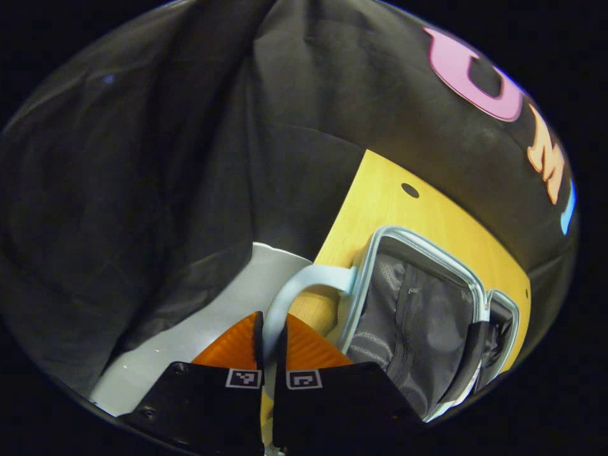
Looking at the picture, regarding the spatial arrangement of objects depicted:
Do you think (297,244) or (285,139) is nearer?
(285,139)

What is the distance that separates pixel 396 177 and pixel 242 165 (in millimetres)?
463

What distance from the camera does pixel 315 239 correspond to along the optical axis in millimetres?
941

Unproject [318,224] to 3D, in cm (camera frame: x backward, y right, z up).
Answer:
(-85.3, 6.3, 1.7)

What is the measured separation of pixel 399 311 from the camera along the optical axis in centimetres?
20.7

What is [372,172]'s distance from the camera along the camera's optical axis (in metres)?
0.47

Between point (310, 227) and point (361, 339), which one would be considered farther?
point (310, 227)

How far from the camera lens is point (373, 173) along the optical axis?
47.1 cm

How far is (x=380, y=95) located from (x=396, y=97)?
1.76 inches

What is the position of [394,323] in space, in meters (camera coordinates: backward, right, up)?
(-0.197, 0.110, -0.124)

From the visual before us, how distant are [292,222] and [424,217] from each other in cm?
56.2

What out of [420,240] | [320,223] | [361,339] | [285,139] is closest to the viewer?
[361,339]

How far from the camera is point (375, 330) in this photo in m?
0.18

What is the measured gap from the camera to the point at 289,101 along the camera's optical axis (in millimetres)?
469

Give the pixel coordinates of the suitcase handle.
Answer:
(292, 288)

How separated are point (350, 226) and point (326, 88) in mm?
425

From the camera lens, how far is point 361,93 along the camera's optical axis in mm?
404

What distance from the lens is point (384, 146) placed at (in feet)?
1.69
